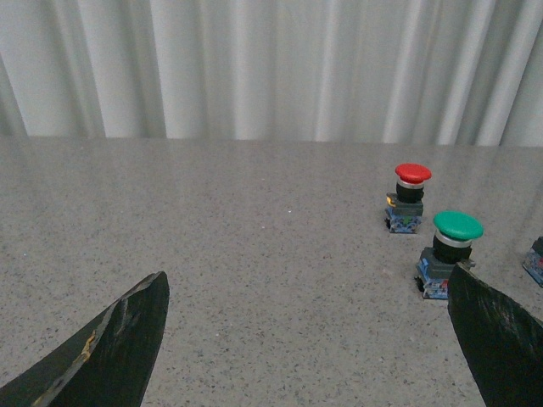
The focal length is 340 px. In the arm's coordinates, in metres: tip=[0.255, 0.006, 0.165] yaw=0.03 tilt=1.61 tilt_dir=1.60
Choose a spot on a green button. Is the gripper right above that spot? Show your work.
Green button: pixel (447, 249)
Going straight down, the gripper lands: below the image
Gap right in the image ≈ 0.142 m
Gap up in the image ≈ 0.153 m
Image right, in the arm's axes = (cos(yaw), sin(yaw)) = (cos(0.03), sin(0.03)) = (1.000, 0.030)
Image up, in the arm's axes = (-sin(yaw), cos(yaw)) = (-0.030, 1.000)
Move = gap right × image right + gap up × image up = 0.142 × (1.000, 0.030) + 0.153 × (-0.030, 1.000) = (0.137, 0.157) m
Target = tip + move = (0.255, 0.006) + (0.137, 0.157) = (0.392, 0.163) m
Distance to move = √(0.137² + 0.157²) = 0.208 m
Lined up (within 0.02 m)? 0.208 ≥ 0.02, so no
